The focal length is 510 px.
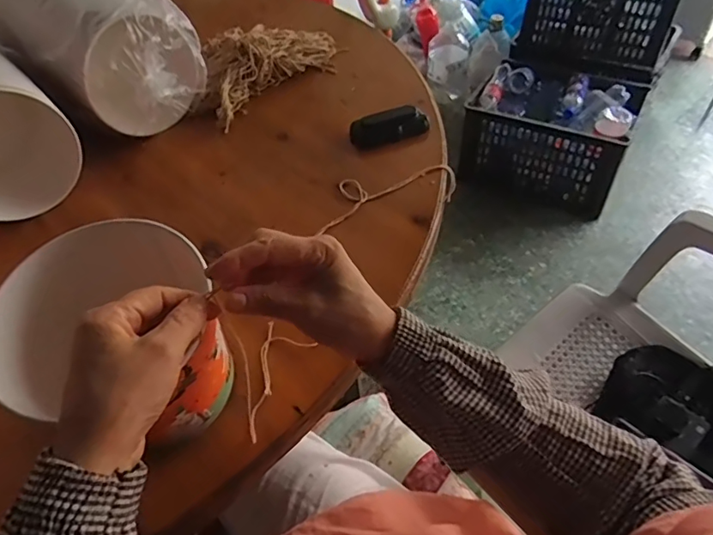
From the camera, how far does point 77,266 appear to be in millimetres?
379

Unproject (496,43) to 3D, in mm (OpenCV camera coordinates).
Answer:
(494, -793, 1856)

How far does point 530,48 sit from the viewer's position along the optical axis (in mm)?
1804

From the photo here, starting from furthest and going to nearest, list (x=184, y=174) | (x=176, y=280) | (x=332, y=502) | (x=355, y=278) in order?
(x=184, y=174)
(x=332, y=502)
(x=176, y=280)
(x=355, y=278)

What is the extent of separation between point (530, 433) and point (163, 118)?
0.631 metres

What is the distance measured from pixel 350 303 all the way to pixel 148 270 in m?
0.184

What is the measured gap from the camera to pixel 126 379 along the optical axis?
0.256 meters

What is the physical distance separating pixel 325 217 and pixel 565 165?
122.2 centimetres

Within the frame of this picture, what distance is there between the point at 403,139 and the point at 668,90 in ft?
6.202

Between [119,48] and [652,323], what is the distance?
926 mm

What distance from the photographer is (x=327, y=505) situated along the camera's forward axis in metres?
0.565

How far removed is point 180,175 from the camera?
703 millimetres

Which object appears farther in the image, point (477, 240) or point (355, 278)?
point (477, 240)

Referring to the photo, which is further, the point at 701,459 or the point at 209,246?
the point at 701,459

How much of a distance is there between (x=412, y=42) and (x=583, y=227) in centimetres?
124.2

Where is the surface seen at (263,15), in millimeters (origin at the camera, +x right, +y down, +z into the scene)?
(-187, -503, 1032)

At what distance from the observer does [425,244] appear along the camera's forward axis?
0.586 m

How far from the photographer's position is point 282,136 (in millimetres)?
734

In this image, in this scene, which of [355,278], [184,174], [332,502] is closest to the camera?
[355,278]

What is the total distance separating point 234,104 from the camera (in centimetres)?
78.6

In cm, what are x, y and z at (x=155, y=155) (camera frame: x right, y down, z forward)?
(-29.0, -16.2, 73.1)

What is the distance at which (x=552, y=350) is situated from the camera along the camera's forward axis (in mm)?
889

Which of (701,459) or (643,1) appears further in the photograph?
(643,1)
